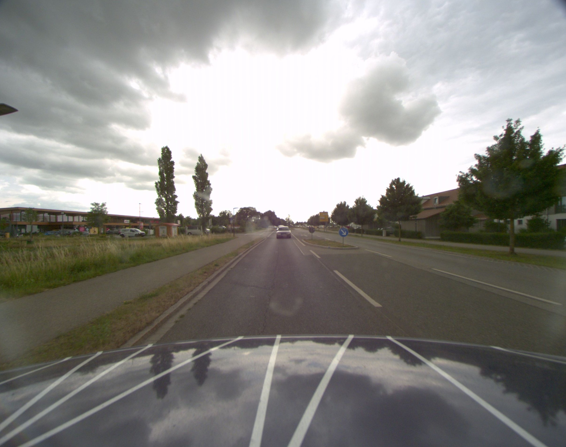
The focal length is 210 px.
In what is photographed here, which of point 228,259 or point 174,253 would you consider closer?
point 228,259

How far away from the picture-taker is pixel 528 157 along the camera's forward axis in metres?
11.3

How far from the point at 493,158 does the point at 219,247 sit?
18222 millimetres

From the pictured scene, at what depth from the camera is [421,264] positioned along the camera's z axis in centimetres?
858

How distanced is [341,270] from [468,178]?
11.5 meters

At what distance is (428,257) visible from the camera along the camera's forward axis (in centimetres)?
1043

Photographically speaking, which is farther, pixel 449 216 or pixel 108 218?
pixel 108 218

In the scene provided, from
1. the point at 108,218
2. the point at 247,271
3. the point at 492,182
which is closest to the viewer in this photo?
the point at 247,271

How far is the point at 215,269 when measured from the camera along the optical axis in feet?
24.9

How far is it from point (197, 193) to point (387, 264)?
37497mm

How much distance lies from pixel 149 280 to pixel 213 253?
632 centimetres

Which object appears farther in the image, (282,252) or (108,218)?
(108,218)

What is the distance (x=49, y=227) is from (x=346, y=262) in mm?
95751

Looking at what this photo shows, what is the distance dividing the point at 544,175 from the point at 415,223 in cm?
2286

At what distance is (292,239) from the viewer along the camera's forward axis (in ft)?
75.5

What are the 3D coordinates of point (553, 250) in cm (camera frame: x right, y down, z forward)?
(1812, 185, 1472)

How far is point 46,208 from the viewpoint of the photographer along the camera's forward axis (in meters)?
63.3

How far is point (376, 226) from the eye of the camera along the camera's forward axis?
52.2m

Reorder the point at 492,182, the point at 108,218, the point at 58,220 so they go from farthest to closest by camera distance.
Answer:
the point at 58,220
the point at 108,218
the point at 492,182

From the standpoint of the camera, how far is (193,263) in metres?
9.70

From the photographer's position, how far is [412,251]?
42.4ft

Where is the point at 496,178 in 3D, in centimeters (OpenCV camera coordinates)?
(1161, -242, 1195)

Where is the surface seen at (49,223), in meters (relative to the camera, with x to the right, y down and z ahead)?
(-72.61, 0.20, 65.08)
